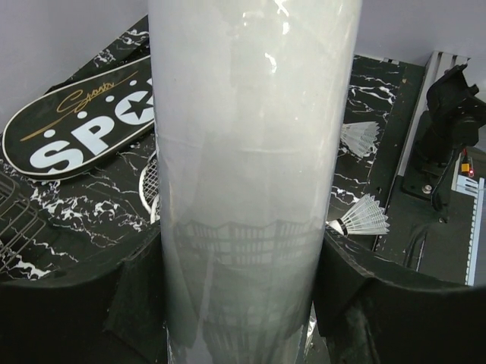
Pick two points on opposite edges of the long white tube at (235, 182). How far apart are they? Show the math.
True span ~ 5.6 cm
Endpoints: (160, 182), (331, 182)
Span in the image = 331 - 160 = 171 px
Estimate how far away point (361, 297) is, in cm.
8.1
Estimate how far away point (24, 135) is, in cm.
57.6
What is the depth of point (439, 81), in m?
0.426
